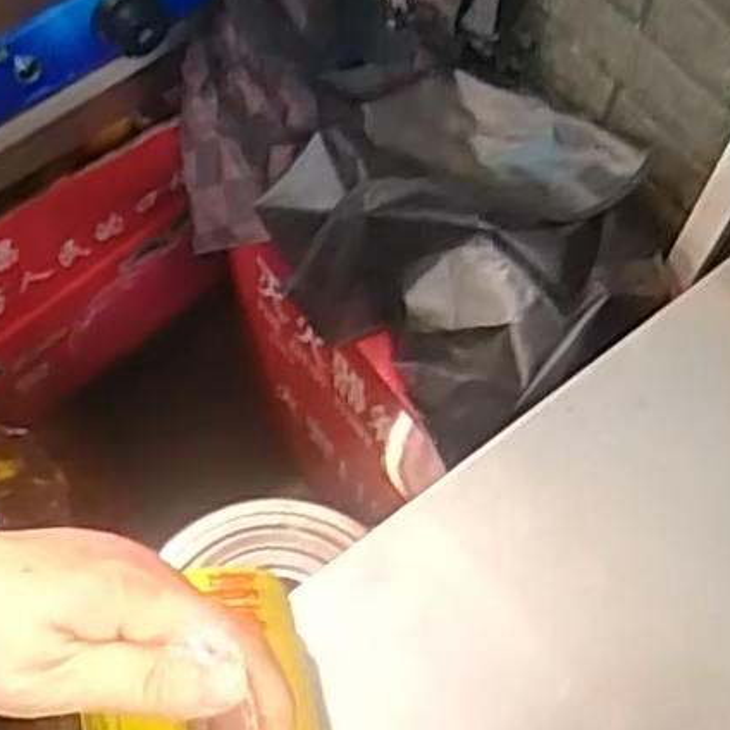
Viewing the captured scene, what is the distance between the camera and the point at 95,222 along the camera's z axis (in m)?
0.94

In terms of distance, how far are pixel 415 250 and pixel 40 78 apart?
290 millimetres

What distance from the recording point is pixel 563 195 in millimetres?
668

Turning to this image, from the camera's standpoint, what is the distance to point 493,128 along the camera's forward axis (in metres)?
0.70

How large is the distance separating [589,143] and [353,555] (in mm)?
325

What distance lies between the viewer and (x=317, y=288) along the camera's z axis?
71.2 cm

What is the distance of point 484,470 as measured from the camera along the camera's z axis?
0.49 meters

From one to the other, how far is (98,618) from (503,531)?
0.22 m

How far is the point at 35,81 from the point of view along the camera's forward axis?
2.496 ft

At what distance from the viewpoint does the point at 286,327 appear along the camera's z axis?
950mm

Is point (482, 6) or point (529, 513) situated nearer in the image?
point (529, 513)

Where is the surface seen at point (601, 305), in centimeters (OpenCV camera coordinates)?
(13.0, -3.2, 63.4)

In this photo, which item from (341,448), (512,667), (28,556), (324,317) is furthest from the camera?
(341,448)

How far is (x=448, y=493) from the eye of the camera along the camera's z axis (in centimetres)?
48.7

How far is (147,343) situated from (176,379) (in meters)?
0.05

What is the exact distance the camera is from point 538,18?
28.06 inches

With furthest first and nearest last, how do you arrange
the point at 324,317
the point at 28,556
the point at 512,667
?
the point at 324,317 > the point at 512,667 > the point at 28,556

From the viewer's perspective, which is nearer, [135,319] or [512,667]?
[512,667]

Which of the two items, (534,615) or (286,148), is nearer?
(534,615)

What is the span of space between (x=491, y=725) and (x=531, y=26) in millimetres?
441

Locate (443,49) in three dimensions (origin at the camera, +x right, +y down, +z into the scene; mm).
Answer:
(47, -195, 712)

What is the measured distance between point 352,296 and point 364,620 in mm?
295

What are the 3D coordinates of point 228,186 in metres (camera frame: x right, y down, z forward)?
(-0.094, -0.121, 0.768)
